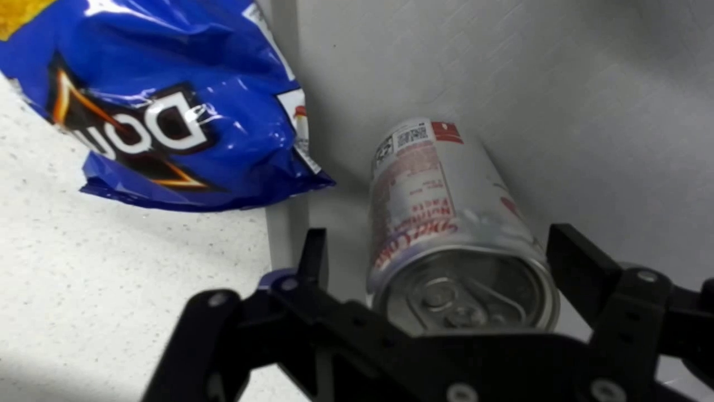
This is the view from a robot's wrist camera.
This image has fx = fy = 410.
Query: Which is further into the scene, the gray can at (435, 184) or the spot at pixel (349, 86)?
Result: The spot at pixel (349, 86)
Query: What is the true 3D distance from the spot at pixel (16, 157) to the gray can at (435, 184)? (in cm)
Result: 22.3 cm
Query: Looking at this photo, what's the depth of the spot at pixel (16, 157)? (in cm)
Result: 21.7 cm
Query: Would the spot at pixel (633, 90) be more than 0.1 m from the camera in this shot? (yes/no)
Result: Yes
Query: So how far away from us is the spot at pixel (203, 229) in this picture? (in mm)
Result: 237 mm
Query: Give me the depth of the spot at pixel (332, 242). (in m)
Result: 0.235 m
